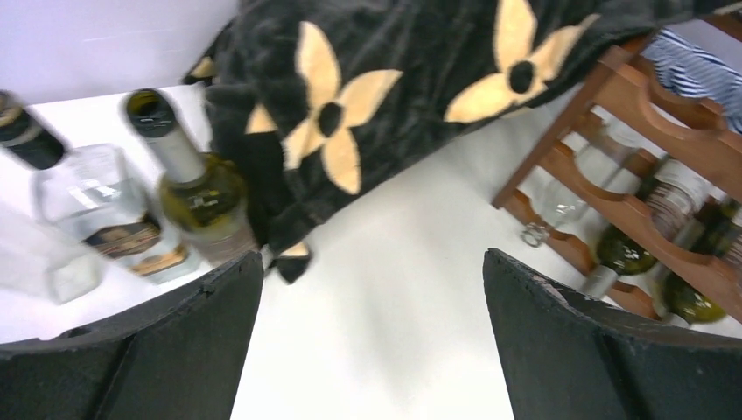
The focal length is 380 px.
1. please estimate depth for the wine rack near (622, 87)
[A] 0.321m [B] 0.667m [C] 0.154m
[A]
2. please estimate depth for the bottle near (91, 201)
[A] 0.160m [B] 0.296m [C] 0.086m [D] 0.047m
[B]
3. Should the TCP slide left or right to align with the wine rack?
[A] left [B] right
[B]
